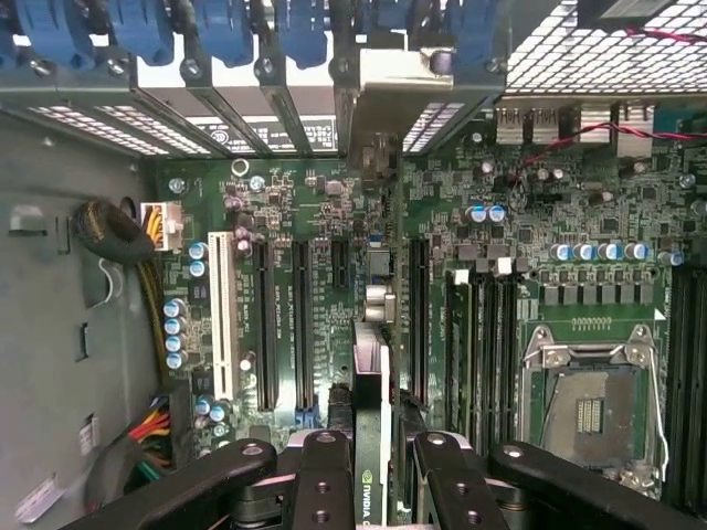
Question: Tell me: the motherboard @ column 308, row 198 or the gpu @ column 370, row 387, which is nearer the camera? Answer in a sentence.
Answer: In this photo, of the motherboard @ column 308, row 198 and the gpu @ column 370, row 387, the one closer to the camera is the gpu.

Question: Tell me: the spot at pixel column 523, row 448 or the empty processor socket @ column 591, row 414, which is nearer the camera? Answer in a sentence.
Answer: In this photo, of the spot at pixel column 523, row 448 and the empty processor socket @ column 591, row 414, the one closer to the camera is the spot at pixel column 523, row 448.

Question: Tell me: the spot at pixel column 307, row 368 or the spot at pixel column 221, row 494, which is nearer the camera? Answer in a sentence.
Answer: In this photo, of the spot at pixel column 307, row 368 and the spot at pixel column 221, row 494, the one closer to the camera is the spot at pixel column 221, row 494.

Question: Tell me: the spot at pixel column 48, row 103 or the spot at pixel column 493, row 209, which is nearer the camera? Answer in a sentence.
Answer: In this photo, of the spot at pixel column 48, row 103 and the spot at pixel column 493, row 209, the one closer to the camera is the spot at pixel column 48, row 103.

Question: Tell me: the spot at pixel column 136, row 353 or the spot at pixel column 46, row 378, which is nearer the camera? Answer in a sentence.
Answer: In this photo, of the spot at pixel column 136, row 353 and the spot at pixel column 46, row 378, the one closer to the camera is the spot at pixel column 46, row 378.

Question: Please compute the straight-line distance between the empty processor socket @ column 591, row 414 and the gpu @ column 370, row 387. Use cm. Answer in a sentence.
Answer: The real-world distance between the empty processor socket @ column 591, row 414 and the gpu @ column 370, row 387 is approximately 17.4 centimetres.

